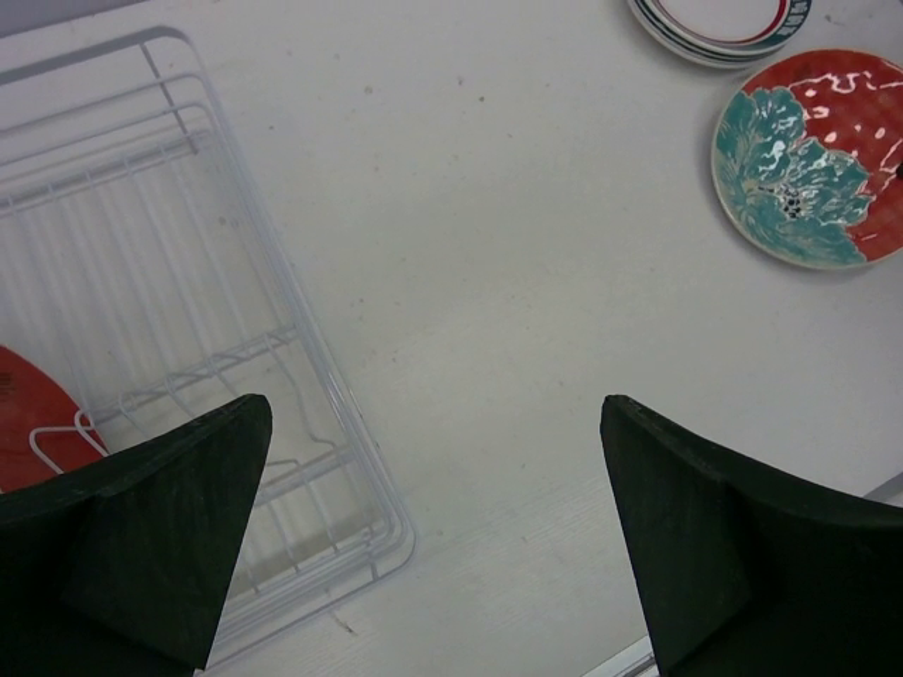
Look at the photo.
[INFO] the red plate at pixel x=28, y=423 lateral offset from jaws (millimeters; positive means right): -264
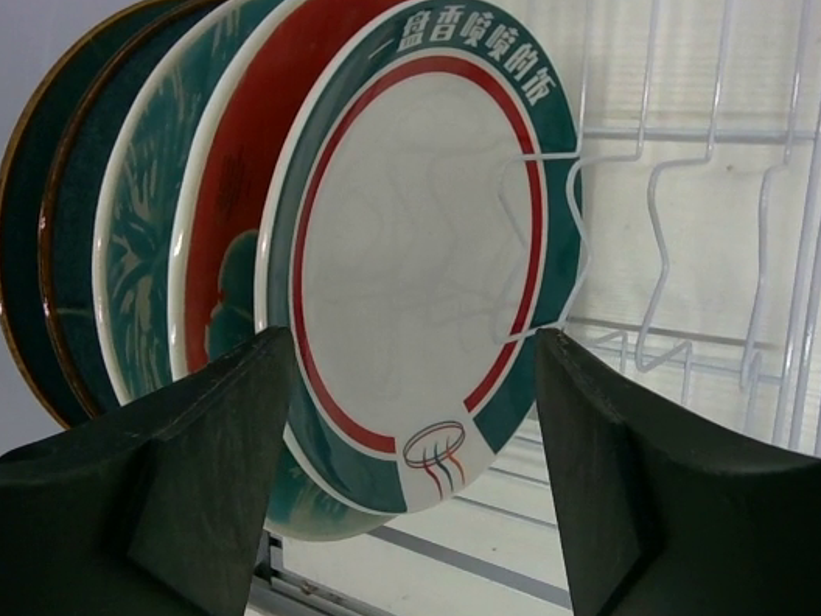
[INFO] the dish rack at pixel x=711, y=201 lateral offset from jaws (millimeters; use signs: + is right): +140
